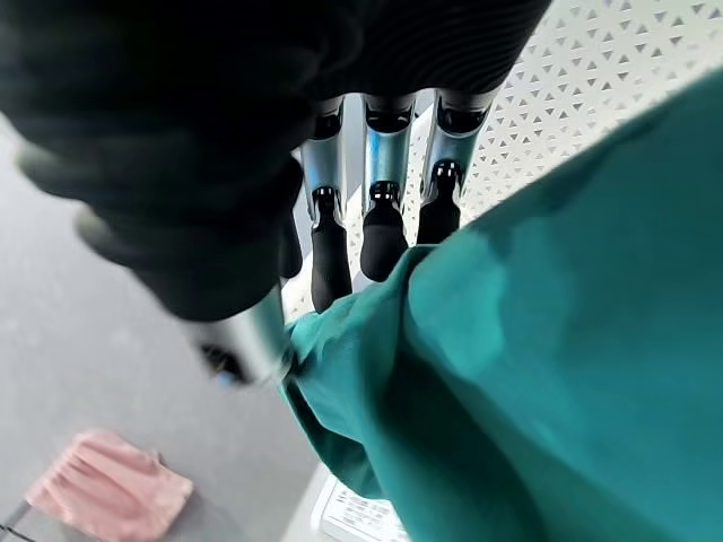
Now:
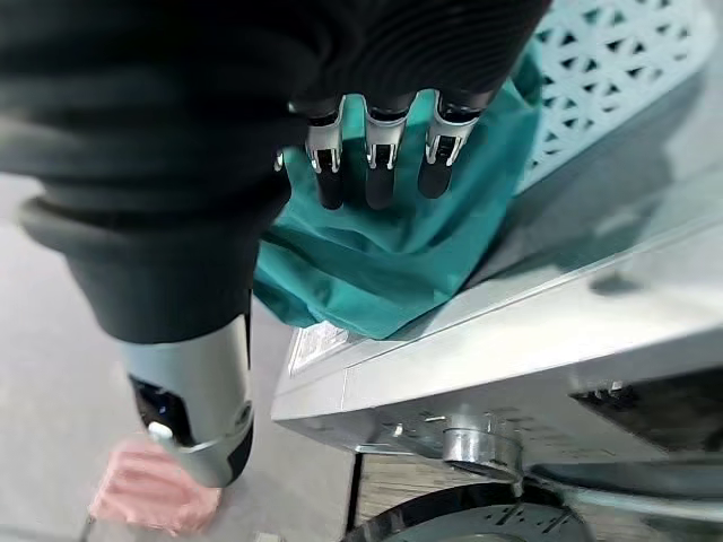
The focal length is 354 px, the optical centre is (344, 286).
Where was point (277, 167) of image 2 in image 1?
on the gripper
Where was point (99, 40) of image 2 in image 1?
on the gripper
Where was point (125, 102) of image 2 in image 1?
on the gripper
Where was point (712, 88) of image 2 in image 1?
out of view
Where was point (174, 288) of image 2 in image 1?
on the gripper
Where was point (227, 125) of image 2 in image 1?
on the gripper
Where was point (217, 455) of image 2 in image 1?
on the gripper
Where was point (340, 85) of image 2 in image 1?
on the gripper
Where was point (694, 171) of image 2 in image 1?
out of view
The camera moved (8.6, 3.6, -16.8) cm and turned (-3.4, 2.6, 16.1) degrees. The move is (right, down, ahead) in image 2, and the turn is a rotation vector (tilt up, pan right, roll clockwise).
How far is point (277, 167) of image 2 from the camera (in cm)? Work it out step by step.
Same point in image 1: it moves with the camera, so can't triangulate
Depth by eye ≈ 6.5 cm
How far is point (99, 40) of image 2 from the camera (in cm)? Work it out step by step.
Same point in image 1: it moves with the camera, so can't triangulate
Depth by eye ≈ 3.9 cm
